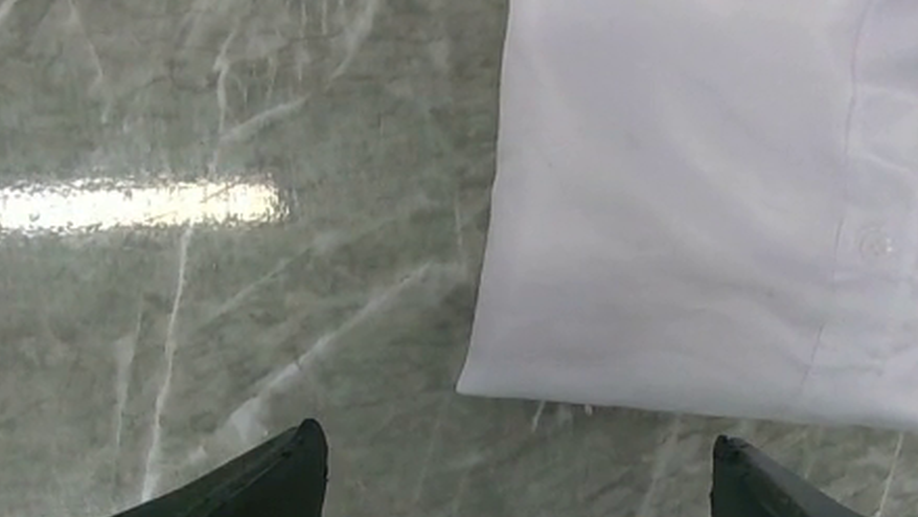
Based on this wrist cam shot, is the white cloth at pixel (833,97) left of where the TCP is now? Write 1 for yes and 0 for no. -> 0
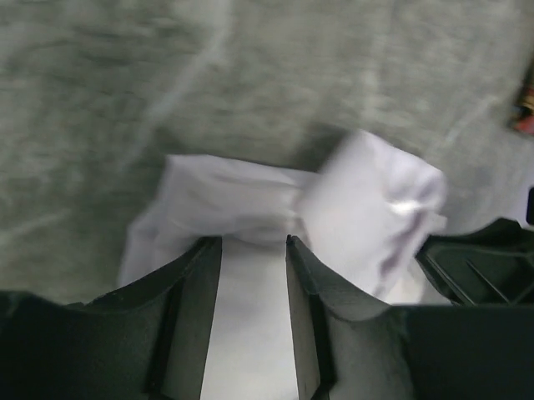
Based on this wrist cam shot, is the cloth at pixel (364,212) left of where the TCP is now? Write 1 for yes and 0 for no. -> 0
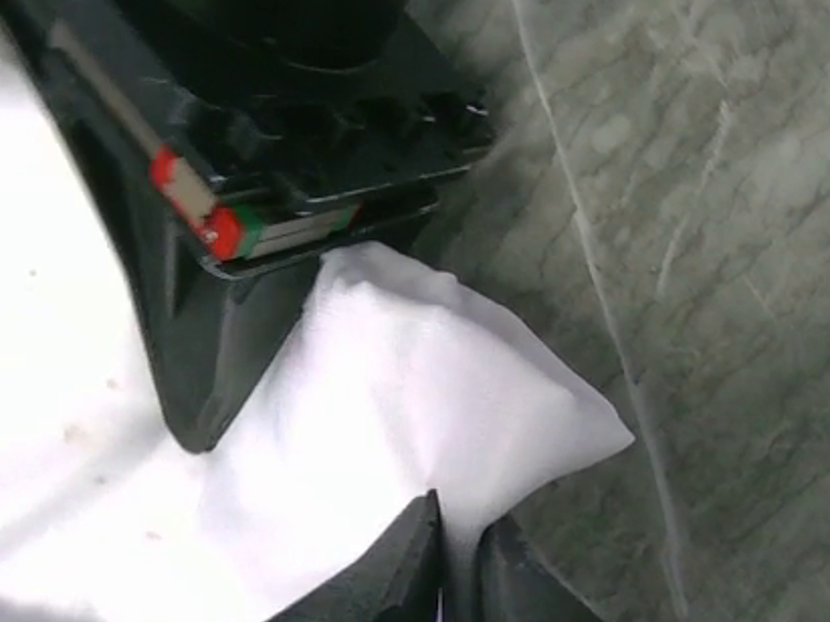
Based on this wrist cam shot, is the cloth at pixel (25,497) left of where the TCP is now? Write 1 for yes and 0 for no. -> 1
